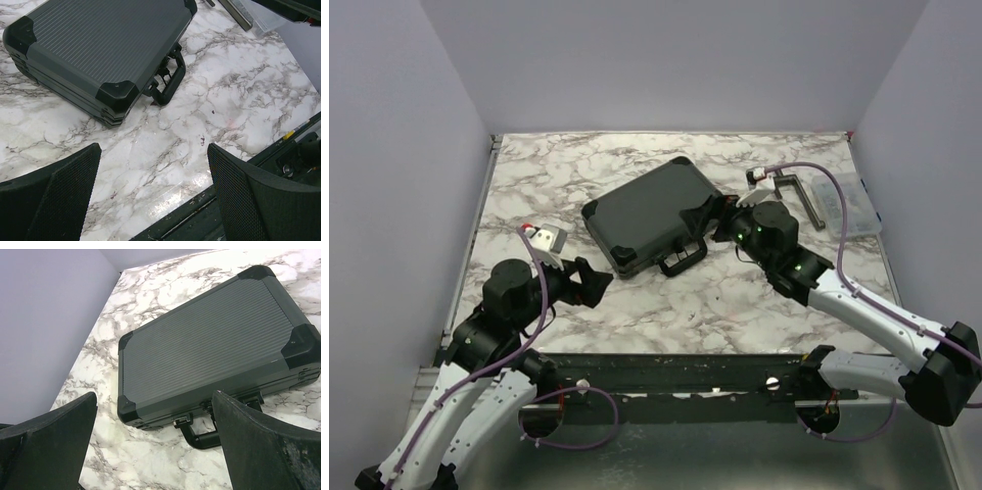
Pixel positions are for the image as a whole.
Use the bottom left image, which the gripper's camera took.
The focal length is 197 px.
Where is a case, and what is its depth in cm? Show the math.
Location: (205, 349)
Opposite edges: (120, 418), (306, 318)
Size in pixels = sqrt((306 - 120)**2 + (418 - 318)**2) = 211 px
True size ~ 32.3 cm
Distance from the camera = focal length * true size / size in pixels = 197 * 32.3 / 211 = 30.2 cm
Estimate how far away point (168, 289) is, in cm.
59.6
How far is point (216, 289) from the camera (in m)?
0.362
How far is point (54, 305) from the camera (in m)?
0.657
